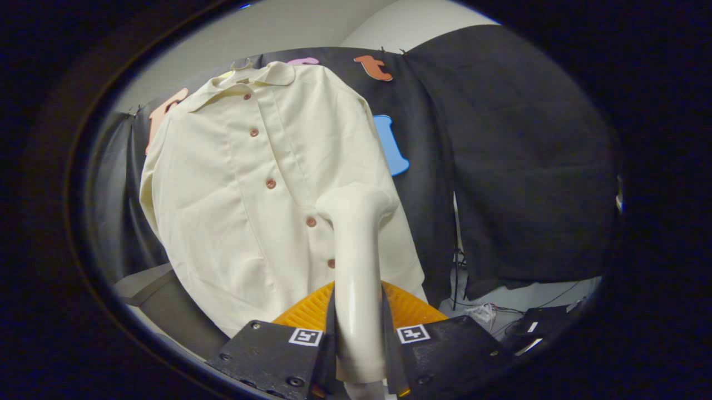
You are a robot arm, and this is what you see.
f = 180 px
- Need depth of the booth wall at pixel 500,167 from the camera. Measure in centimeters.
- 65.1 centimeters
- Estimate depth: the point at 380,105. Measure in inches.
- 28.4 inches
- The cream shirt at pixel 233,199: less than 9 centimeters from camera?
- no
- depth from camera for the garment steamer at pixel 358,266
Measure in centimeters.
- 12.3 centimeters
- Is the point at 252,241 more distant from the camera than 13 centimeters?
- yes
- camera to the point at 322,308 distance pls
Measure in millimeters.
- 100 millimeters
